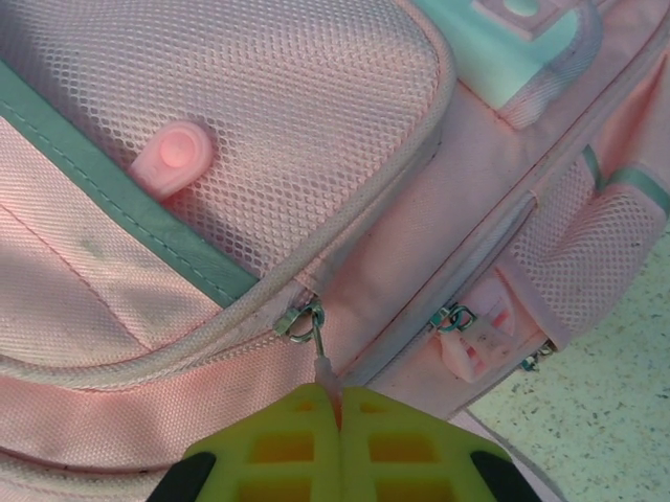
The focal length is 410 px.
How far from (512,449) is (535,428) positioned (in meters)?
0.018

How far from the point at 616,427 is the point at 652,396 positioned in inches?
1.11

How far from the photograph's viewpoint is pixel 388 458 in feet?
0.226

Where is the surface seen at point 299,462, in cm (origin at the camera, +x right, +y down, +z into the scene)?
(-0.5, 3.1, 6.1)

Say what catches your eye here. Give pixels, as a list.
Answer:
- zipper slider (302, 321)
- mesh pocket (263, 116)

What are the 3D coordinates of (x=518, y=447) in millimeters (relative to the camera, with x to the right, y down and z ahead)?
(101, 107, 225)

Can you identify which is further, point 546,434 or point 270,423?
point 546,434

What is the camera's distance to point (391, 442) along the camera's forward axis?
2.75 inches

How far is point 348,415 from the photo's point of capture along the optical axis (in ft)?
0.245

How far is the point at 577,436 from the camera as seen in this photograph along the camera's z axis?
22.8 cm

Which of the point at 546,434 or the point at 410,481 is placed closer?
the point at 410,481

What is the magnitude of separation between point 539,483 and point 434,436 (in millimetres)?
205

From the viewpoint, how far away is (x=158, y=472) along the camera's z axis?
0.118m

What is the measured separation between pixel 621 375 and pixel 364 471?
0.790 feet

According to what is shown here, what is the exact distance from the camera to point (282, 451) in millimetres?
70

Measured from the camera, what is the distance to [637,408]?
0.231 metres

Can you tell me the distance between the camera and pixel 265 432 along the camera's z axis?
0.070m
